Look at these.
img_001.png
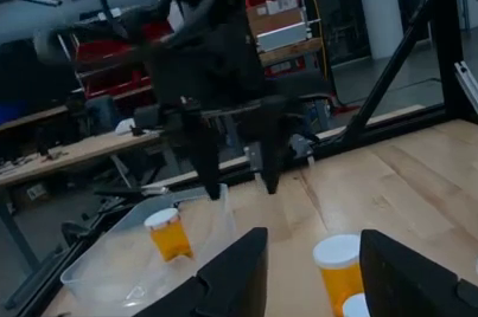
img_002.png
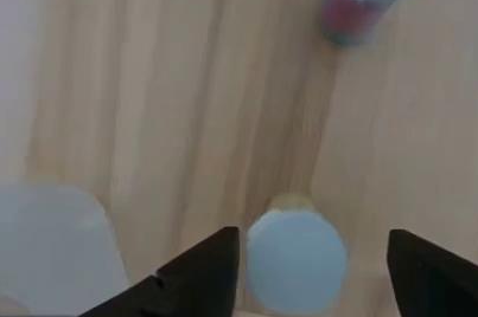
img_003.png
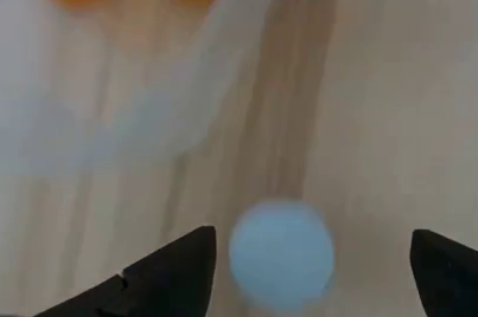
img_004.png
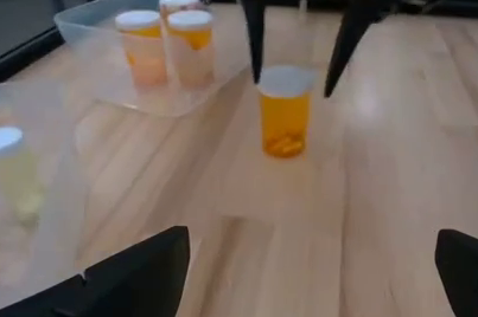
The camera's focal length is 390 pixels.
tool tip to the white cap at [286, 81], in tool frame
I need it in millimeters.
It's 11 millimeters left, 28 millimeters up and 220 millimeters forward.
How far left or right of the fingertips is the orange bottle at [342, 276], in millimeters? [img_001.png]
Maybe 35 millimeters right.
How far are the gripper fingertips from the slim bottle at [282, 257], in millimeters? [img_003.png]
14 millimeters in a straight line.
